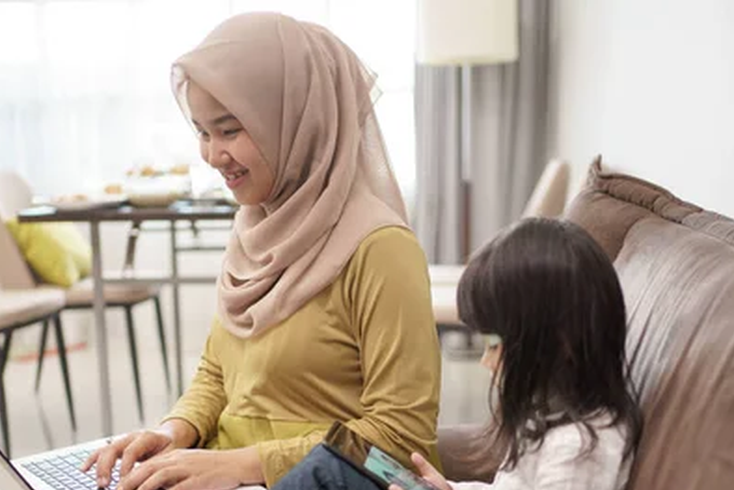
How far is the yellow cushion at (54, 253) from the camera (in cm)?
381.6
